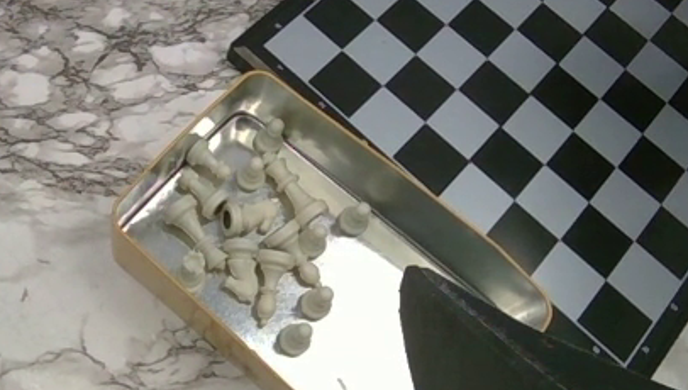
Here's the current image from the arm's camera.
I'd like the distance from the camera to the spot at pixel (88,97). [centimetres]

Around 39.1 cm.

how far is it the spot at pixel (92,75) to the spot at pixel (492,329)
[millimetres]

Straight line: 339 mm.

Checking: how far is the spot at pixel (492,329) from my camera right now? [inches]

That's 4.4 in.

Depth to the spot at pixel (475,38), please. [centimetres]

I'd estimate 46.0 cm.

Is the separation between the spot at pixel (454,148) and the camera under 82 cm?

yes

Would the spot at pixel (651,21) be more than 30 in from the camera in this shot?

no

